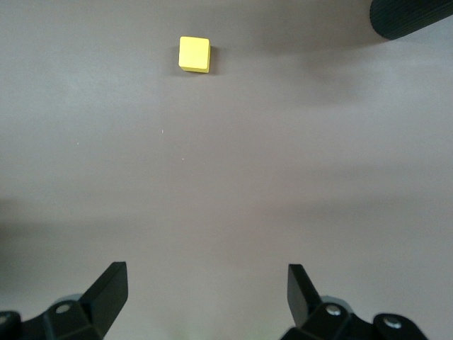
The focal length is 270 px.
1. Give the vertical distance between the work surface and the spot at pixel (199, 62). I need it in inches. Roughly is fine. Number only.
2
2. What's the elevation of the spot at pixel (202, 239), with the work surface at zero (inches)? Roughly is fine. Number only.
0
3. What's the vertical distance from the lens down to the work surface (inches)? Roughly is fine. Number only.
22
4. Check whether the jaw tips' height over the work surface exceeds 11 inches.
Yes.
